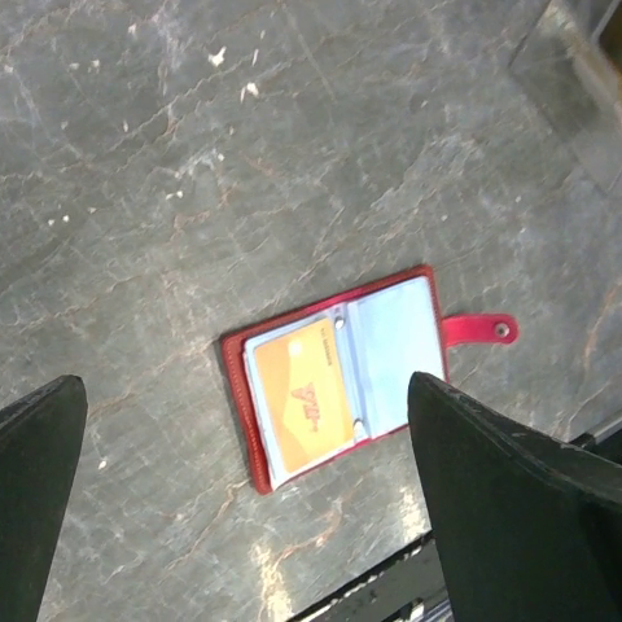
Input: does the gripper need to shift left to line up with the red card holder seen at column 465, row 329
True or false?
Output: false
Input: Need the left-right offset of the orange credit card wrt the fingertips. Report lengths in millimeters.
Output: right 30 mm
Input: Depth reading at the orange credit card (millimeters)?
Output: 336 mm
Input: Would moving the gripper 250 mm in its pointing direction leave it still before the red card holder? True or false?
Output: false
